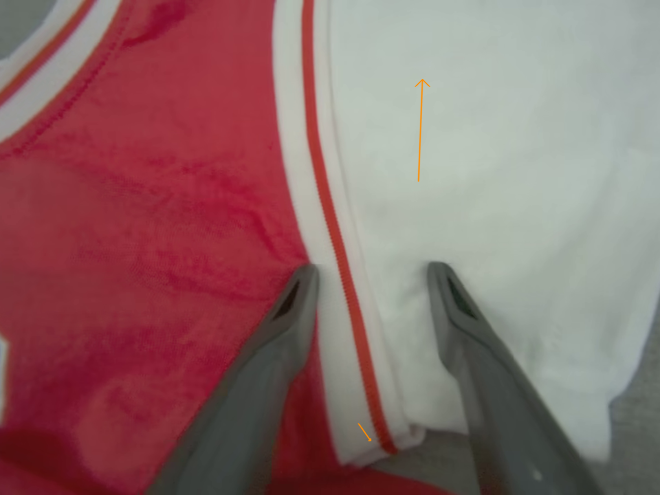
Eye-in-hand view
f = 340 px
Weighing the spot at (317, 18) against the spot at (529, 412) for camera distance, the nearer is the spot at (529, 412).
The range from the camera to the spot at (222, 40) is 13.4 centimeters.
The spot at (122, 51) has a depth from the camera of 14.4 centimeters.
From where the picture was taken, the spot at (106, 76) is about 14.5 centimeters away.
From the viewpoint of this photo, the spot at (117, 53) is 14.4 centimeters away.
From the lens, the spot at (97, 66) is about 14.5 centimeters away.
